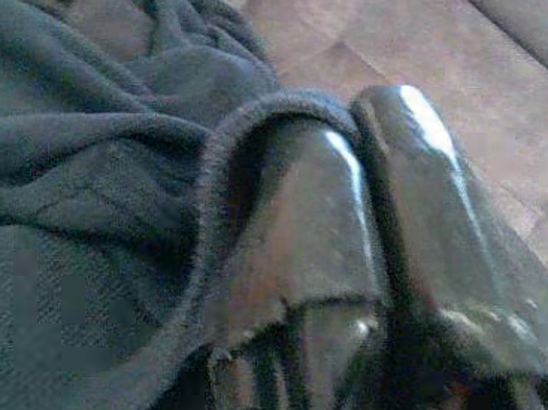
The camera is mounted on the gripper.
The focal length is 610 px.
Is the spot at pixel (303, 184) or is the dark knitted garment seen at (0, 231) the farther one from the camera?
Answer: the dark knitted garment seen at (0, 231)
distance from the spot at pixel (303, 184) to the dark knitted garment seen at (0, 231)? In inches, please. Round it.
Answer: 2 inches
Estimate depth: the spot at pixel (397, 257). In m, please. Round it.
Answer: 0.06 meters
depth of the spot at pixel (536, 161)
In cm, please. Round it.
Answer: 90 centimeters
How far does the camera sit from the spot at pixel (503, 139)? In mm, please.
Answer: 891 millimeters
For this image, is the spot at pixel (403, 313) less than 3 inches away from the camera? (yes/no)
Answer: yes
